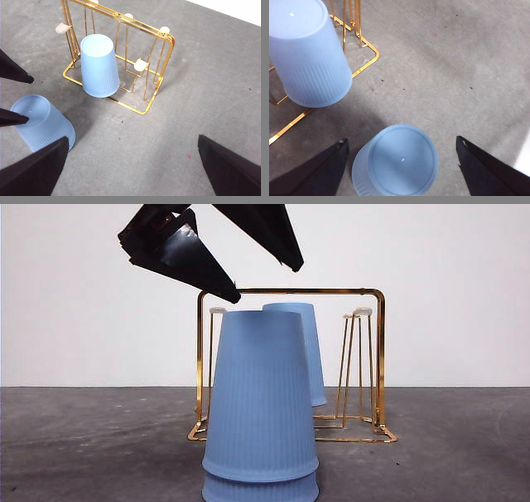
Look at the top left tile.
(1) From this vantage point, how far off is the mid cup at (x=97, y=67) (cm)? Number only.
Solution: 32.3
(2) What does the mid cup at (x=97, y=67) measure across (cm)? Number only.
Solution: 6.8
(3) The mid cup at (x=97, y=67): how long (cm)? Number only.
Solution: 12.3
